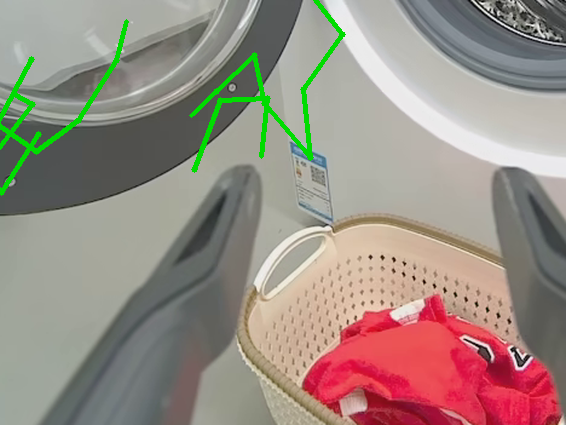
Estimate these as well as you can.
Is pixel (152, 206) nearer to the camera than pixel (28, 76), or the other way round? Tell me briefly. That would be pixel (28, 76).
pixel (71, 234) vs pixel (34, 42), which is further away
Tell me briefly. Pixel (71, 234) lies farther out.
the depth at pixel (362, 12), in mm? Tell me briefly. Roughly 585 millimetres.
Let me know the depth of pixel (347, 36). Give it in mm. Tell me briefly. Around 598 millimetres.
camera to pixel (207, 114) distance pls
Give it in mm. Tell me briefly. I'd say 547 millimetres.
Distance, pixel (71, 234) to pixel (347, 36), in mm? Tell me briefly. Close to 511 millimetres.
